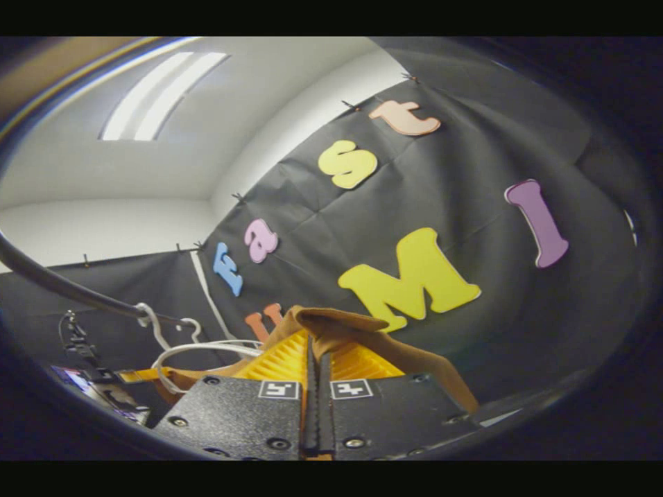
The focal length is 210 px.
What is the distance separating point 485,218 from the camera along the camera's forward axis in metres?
0.45

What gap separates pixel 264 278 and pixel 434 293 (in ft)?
2.23

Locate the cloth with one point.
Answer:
(356, 328)

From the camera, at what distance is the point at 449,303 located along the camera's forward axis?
53.2cm

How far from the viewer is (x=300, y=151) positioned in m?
0.80

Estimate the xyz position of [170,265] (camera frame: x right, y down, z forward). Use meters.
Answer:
(-1.117, 0.109, 1.128)

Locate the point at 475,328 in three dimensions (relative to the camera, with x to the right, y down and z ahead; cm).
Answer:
(45.0, 25.7, 46.8)

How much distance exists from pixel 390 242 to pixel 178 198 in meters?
2.24

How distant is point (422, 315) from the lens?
0.58 meters

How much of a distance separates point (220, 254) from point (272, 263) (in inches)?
13.81

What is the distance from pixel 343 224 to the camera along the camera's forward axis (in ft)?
2.33

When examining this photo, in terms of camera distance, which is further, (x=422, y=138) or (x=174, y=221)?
(x=174, y=221)

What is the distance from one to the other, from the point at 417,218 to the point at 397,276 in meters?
0.21

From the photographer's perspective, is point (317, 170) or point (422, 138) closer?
point (422, 138)

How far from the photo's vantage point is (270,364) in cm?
8.7

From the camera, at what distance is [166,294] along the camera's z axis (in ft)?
3.38

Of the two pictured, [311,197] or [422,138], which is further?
[311,197]

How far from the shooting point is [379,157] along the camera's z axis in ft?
2.04
